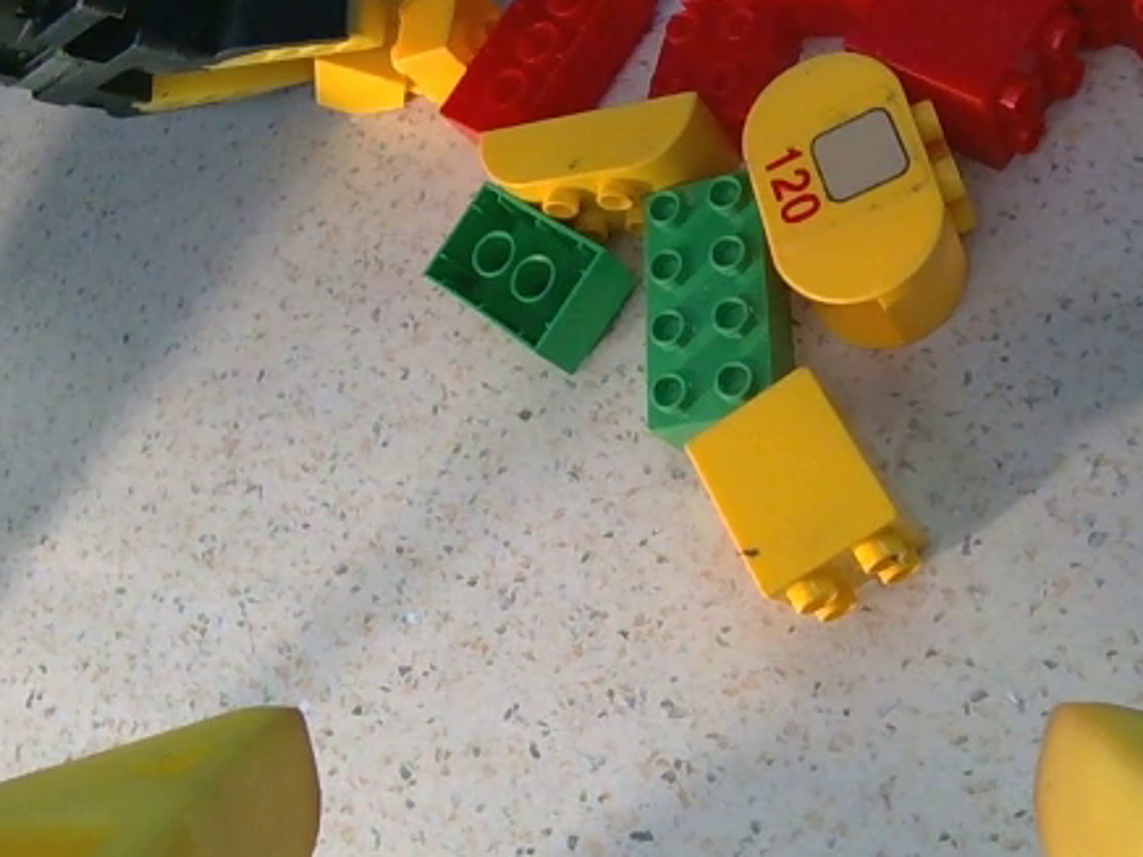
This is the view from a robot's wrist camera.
width of the small green brick at (530, 273) less than 2 centimetres?
[1] Yes [2] No
Answer: 2
If the plain yellow brick at (800, 488) had to go to where the small green brick at (530, 273) is, what would the move be in the camera's left/right, up/down and forward/back directions?
[1] left 6.2 centimetres, up 5.0 centimetres, forward 6.3 centimetres [2] right 6.2 centimetres, down 5.0 centimetres, forward 6.3 centimetres [3] left 6.2 centimetres, down 5.0 centimetres, forward 6.3 centimetres [4] right 6.2 centimetres, up 5.0 centimetres, forward 6.3 centimetres
Answer: 1
Moving the small green brick at (530, 273) horizontally to reach the long green brick at (714, 297): right or left?
[1] right [2] left
Answer: 1
On screen, must the plain yellow brick at (800, 488) move down or up to reach the long green brick at (714, 297)?
[1] up [2] down
Answer: 1
